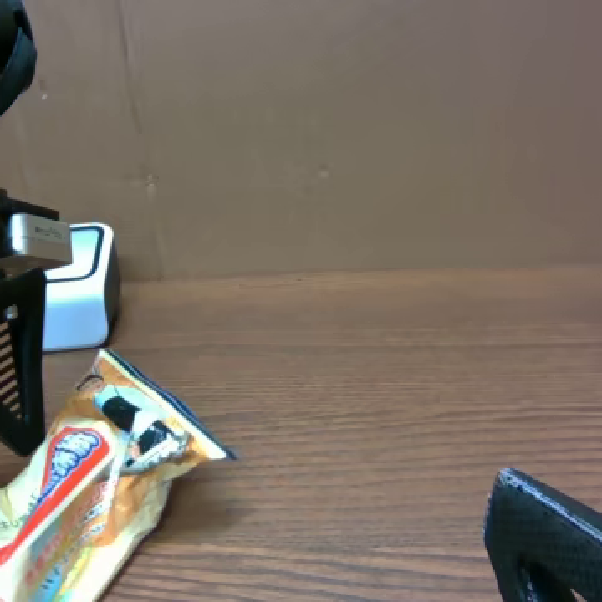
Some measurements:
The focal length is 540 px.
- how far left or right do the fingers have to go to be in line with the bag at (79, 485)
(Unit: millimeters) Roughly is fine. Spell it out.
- Left seventy-six millimetres
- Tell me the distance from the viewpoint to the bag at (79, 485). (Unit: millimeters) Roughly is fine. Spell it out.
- Two hundred eighty-nine millimetres
